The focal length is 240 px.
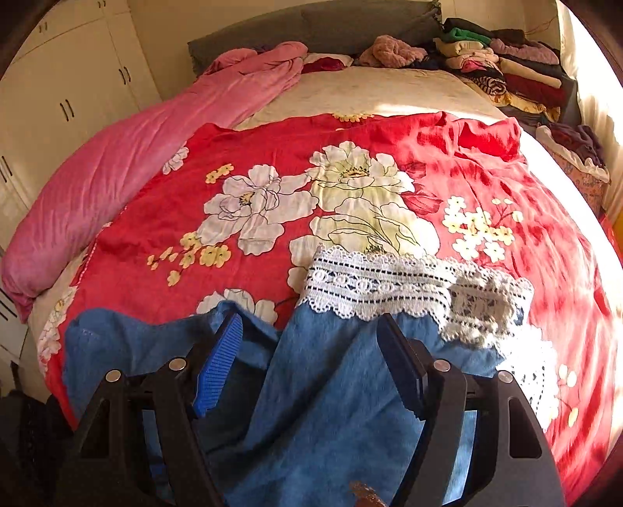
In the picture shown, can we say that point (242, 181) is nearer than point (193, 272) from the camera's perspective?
No

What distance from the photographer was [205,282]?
239 mm

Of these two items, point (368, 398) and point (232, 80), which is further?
point (232, 80)

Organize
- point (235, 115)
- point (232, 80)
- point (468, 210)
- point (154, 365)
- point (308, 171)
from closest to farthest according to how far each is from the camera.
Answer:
point (154, 365), point (468, 210), point (308, 171), point (235, 115), point (232, 80)

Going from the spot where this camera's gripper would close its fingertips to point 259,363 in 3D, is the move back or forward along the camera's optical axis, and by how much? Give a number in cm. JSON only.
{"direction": "forward", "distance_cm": 2.7}

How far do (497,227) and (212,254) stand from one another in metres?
0.339

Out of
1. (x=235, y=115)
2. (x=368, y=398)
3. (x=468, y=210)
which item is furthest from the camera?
(x=235, y=115)

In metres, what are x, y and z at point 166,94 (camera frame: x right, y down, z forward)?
(-1.635, -1.845, 1.908)

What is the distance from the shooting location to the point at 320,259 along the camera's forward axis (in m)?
0.215

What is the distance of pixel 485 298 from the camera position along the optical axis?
147mm

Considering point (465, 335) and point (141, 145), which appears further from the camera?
point (141, 145)

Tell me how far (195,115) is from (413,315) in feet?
2.315

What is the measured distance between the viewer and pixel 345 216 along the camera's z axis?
10.17 inches

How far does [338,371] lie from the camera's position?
0.459ft

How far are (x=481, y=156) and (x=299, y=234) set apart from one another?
335 millimetres

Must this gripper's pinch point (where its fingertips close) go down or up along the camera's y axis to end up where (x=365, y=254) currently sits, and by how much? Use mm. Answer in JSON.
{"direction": "up", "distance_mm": 39}

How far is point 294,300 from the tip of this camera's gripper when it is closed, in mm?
81

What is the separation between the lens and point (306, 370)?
0.145 metres

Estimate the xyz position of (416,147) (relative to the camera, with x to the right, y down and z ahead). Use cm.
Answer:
(17.6, -17.8, 33.3)

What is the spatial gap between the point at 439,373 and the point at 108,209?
2.118ft

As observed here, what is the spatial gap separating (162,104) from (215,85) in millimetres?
249

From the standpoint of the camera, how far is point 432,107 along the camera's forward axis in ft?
1.732

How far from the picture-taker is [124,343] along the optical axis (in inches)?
7.22

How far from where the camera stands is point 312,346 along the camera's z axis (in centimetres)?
15.5

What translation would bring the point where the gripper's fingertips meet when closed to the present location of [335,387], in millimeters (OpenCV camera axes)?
(16, 46, 6)

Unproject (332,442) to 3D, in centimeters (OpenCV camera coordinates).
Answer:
(1.5, 11.9, 11.8)

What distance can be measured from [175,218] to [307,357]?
0.297 metres
